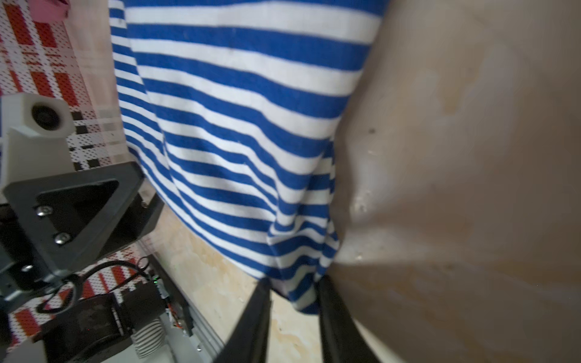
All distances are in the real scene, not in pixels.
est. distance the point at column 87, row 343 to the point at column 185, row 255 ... 18.6cm.
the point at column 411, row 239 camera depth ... 6.3cm.
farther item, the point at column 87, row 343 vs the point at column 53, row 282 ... The point at column 87, row 343.
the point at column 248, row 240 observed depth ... 10.0cm.
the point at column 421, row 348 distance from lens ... 7.1cm.
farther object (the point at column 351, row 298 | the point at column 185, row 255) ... The point at column 185, row 255.
